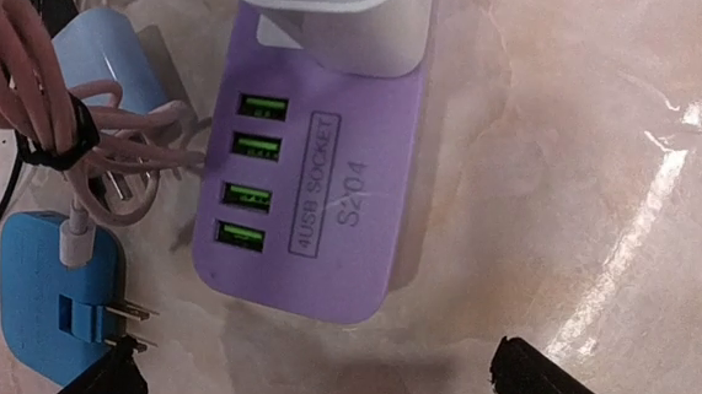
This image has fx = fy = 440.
Q1. What offset, measured in the gripper's frame, separates the fingertips from the purple USB socket strip at 321,217?
A1. right 0.0 in, up 1.3 in, forward 0.7 in

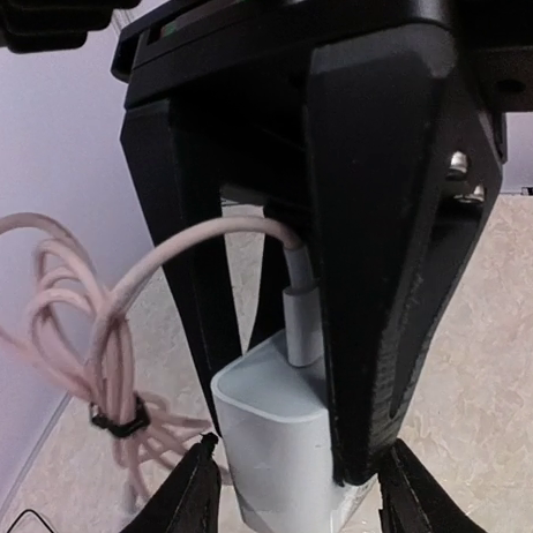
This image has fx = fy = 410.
Q2. What offset, measured in the gripper's frame, separates the fingertips from the white charger at 273,440?
A2. left 0.2 in, up 1.0 in, back 0.6 in

